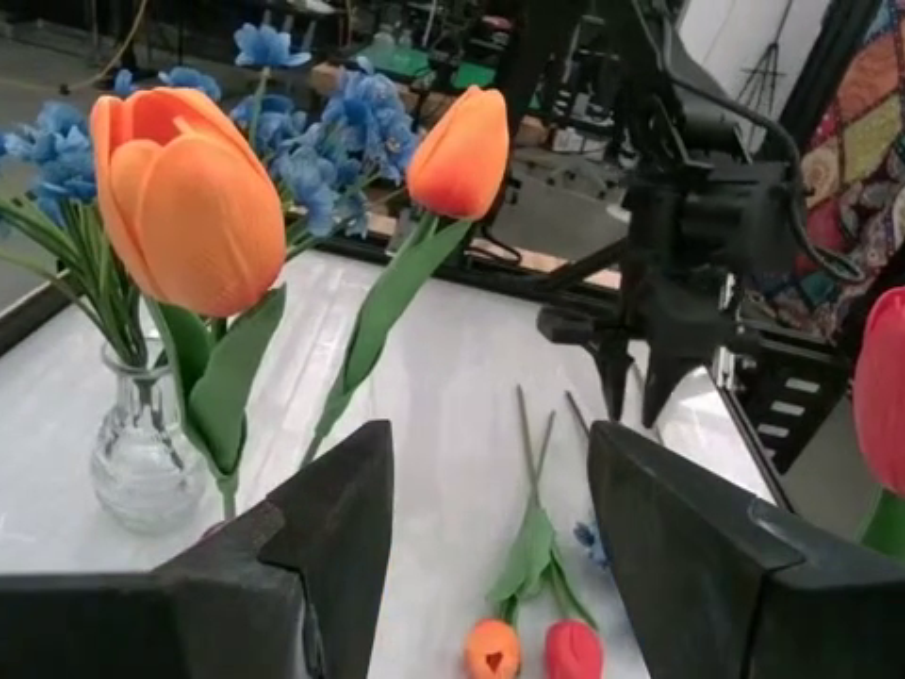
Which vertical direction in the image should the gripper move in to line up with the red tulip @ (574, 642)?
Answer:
down
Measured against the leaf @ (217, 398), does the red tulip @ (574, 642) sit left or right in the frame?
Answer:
right
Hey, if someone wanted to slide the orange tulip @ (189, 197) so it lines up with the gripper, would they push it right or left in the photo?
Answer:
right
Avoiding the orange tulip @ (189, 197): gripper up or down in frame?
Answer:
down
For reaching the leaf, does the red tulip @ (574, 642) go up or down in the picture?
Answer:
up
